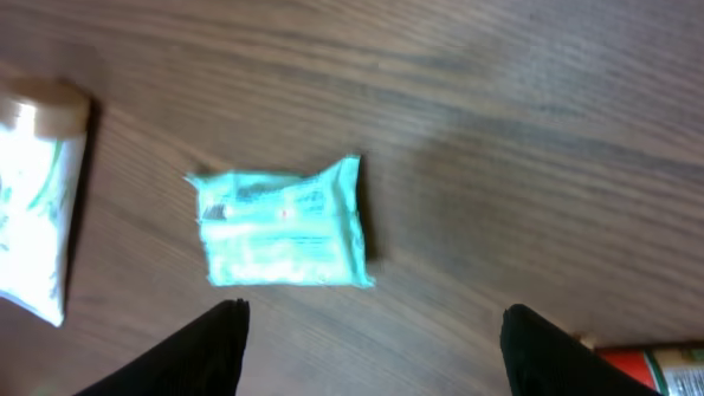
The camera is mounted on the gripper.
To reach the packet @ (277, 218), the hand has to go left.
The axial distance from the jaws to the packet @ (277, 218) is 0.138 metres.
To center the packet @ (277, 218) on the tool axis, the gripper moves 0.062 metres left and 0.050 metres down.
